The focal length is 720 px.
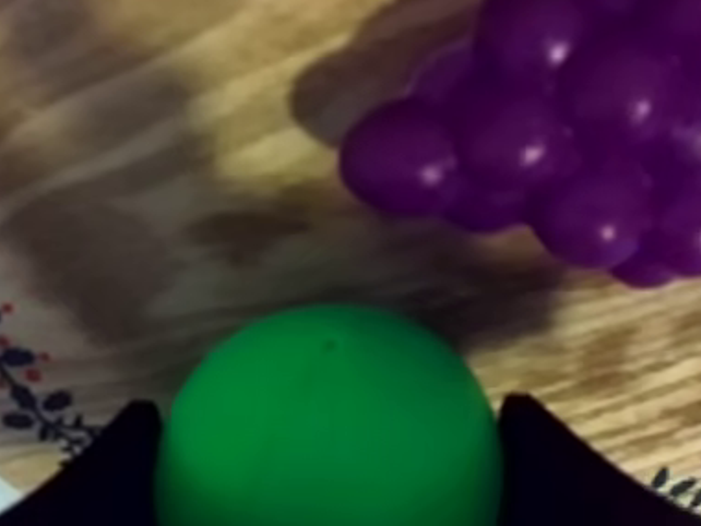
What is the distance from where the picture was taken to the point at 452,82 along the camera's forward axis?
10.4 cm

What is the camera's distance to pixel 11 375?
0.483ft

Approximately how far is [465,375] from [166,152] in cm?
7.1

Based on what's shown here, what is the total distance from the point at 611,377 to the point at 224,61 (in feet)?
0.41

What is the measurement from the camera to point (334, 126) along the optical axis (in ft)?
0.45

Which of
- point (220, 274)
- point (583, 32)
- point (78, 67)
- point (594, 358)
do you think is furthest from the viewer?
point (594, 358)

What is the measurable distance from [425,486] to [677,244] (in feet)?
0.18

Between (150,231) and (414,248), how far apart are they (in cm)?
5.5

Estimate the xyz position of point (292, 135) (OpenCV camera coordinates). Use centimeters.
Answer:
(-1.1, -2.5, 13.7)

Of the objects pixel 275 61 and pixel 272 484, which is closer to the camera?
pixel 272 484

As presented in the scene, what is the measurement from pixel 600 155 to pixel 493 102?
0.02 m

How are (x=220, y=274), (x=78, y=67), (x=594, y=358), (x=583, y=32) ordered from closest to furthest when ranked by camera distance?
(x=583, y=32) < (x=78, y=67) < (x=220, y=274) < (x=594, y=358)

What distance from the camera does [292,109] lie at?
13.5 cm

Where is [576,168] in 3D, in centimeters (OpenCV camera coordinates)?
(3.3, -1.4, 10.0)

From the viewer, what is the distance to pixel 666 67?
9.3cm

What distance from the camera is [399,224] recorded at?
0.490 feet

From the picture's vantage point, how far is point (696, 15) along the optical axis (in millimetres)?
91

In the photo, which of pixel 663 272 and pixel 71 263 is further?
pixel 71 263

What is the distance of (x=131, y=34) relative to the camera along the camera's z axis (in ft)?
0.40

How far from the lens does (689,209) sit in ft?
0.33

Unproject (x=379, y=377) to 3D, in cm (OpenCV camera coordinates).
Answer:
(0.5, 1.9, 11.7)

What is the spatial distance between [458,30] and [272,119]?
0.04 m

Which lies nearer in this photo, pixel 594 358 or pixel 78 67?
pixel 78 67
